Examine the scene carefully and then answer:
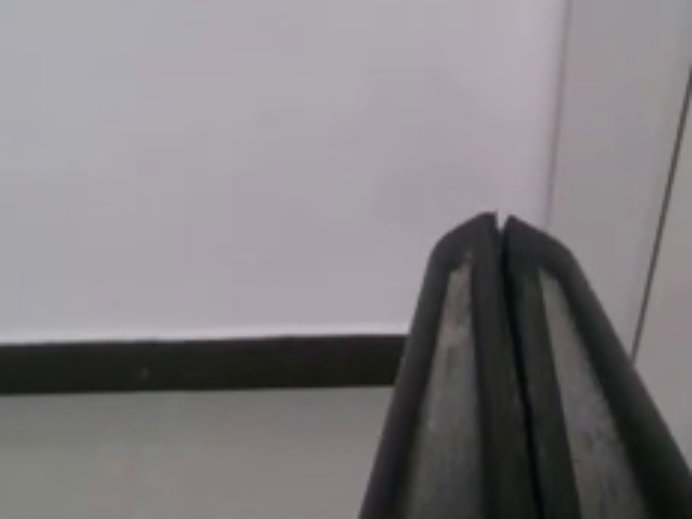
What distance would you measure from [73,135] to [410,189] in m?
0.232

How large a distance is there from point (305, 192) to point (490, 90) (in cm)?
14.9

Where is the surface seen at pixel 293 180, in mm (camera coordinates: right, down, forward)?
(-35, -55, 691)

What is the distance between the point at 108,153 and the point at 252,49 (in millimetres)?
129

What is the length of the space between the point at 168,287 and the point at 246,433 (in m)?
0.133

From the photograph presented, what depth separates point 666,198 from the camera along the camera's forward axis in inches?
16.58

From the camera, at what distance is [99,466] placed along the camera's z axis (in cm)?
76.6

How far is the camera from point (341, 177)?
2.260 ft

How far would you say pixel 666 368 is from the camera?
0.491m

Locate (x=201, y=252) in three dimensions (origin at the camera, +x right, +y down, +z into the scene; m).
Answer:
(-0.105, -0.005, 0.730)

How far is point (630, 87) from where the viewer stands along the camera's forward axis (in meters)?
0.390

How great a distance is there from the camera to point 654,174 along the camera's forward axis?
0.414 meters

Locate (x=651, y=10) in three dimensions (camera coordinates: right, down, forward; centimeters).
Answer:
(11.8, -9.6, 36.9)

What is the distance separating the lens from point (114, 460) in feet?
2.523

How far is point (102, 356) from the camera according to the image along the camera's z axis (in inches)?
30.88

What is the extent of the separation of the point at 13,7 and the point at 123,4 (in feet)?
0.221

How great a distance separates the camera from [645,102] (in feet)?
1.288
